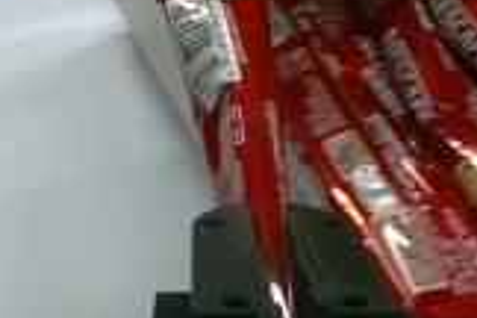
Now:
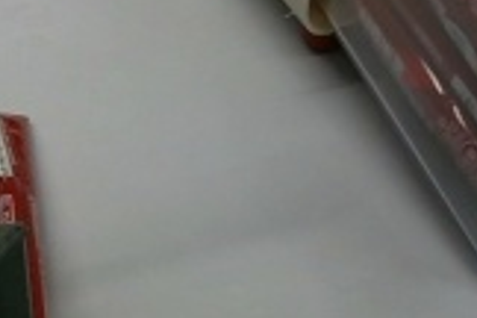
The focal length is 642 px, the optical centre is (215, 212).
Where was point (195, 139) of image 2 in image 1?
[135, 285]
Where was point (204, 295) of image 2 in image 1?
out of view
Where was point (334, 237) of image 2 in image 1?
out of view
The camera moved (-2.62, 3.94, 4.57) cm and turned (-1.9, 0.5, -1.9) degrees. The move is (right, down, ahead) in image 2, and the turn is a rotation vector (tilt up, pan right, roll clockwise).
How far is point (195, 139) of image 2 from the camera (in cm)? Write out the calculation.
Match in image 1: (135, 285)
Lens distortion: small
Corrected for the turn = (135, 285) rotated by (1.9, -0.5, 1.9) degrees = (128, 261)
Parallax in y = 261 - 139 = 122 px
Pixels from centre = 261 - 212 = 49 px
Depth = (focal length × move down - pixels from centre × move ahead) / parallax = (642 × 3.94 - 49 × 4.57) / 122 = (2529.48 - 223.93) / 122 = 2305.55 / 122 = 18.9 cm
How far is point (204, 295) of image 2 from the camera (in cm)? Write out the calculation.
Match in image 1: out of view, so can't triangulate
Depth ≈ 15.4 cm
